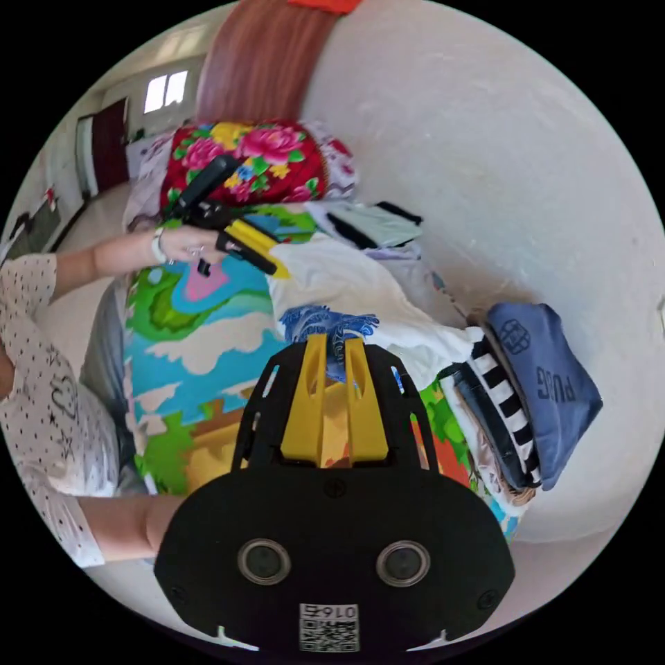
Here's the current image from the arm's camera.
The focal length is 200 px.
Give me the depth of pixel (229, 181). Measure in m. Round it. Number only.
0.52
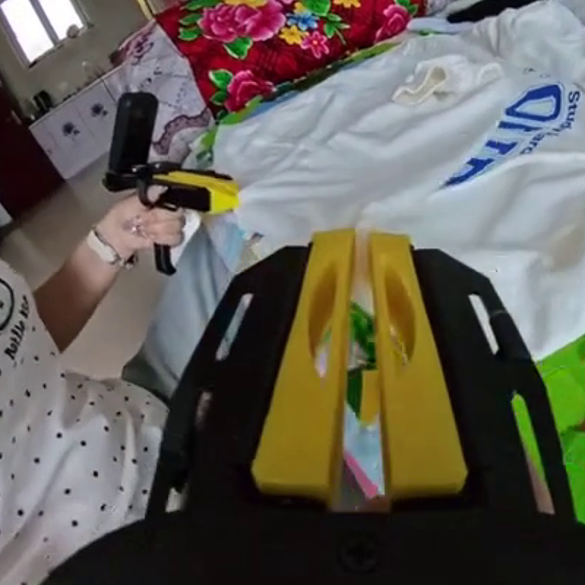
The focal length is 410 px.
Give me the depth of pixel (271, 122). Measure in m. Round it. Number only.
0.72
